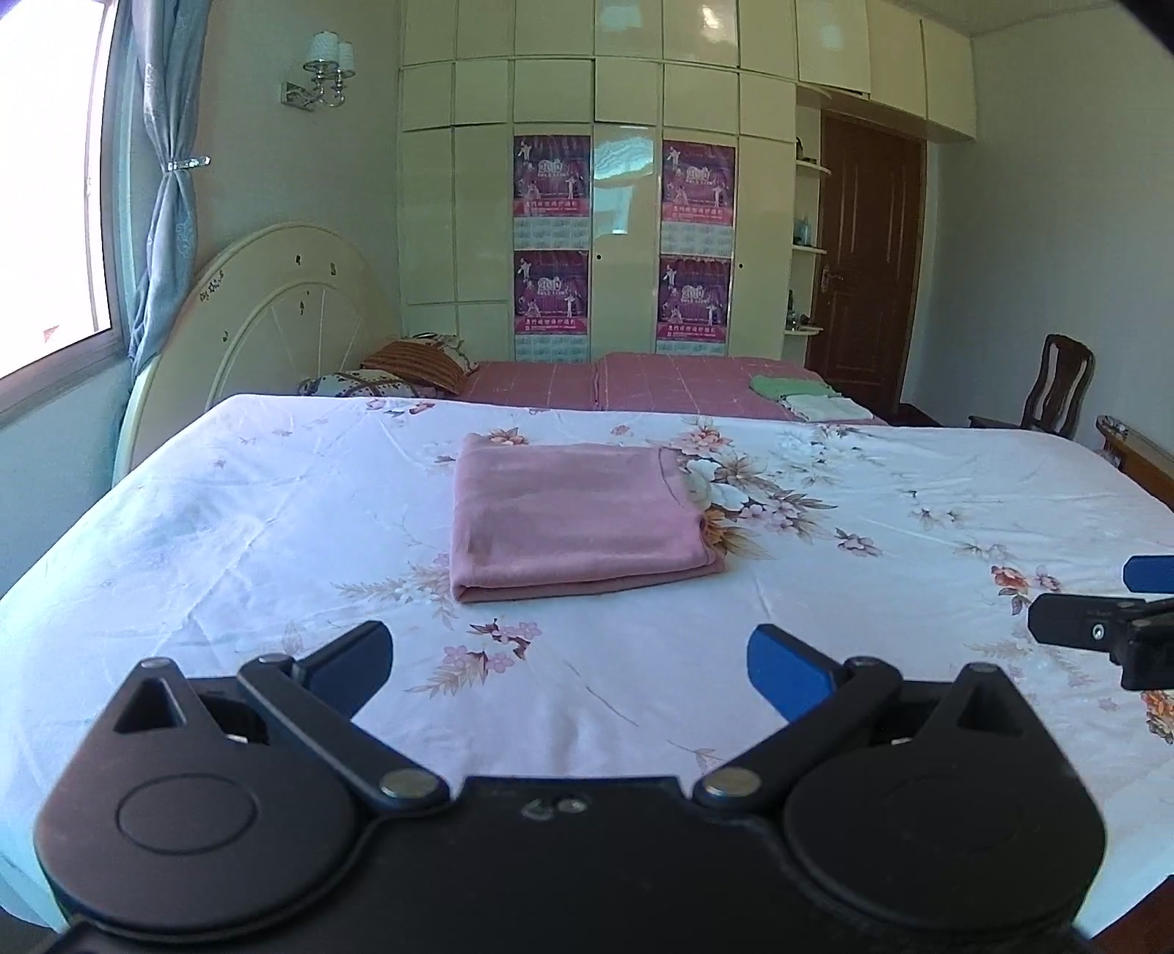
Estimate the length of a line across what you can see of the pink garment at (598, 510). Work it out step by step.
Actual size ≈ 24.4 cm
Opposite edges: (452, 519), (697, 505)
Size in the image = √((697 − 452)² + (519 − 505)²) = 245 px
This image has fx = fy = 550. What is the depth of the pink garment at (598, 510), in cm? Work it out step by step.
Distance = focal length × actual size ÷ size in the image = 550 × 24.4 ÷ 245 = 54.8 cm
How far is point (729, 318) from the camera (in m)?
2.736
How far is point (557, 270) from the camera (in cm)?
262.2
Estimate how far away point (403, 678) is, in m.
0.376
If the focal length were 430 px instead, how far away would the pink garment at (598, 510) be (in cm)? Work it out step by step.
Distance = focal length × actual size ÷ size in the image = 430 × 24.4 ÷ 245 = 42.8 cm
